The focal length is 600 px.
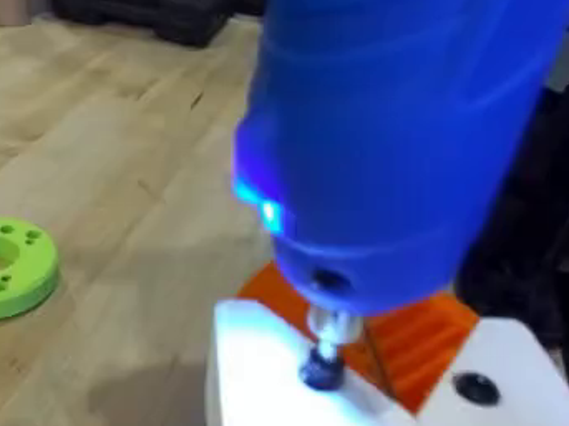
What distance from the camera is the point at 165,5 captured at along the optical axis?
2.683ft

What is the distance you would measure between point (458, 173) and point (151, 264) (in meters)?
0.337

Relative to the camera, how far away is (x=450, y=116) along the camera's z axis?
0.119 m

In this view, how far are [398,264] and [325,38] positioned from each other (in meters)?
0.052

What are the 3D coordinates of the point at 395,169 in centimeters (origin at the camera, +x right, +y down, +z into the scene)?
(2.1, -0.8, 12.4)

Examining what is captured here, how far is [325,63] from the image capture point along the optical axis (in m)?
0.117

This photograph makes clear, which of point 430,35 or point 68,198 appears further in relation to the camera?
point 68,198

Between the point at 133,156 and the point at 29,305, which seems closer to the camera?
the point at 29,305

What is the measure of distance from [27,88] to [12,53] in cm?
10.4

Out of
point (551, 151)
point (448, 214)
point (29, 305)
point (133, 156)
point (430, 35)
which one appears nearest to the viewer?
point (430, 35)

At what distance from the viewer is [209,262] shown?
17.75 inches

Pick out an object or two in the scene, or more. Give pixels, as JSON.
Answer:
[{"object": "screw", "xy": [322, 370]}]

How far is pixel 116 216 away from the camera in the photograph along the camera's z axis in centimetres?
47.3

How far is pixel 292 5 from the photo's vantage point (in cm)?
11.8

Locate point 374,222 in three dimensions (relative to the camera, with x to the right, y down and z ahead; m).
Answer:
(0.018, 0.002, 0.131)

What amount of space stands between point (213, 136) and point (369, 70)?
52.0 cm

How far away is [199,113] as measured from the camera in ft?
2.177

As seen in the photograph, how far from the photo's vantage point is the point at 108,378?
1.116 ft
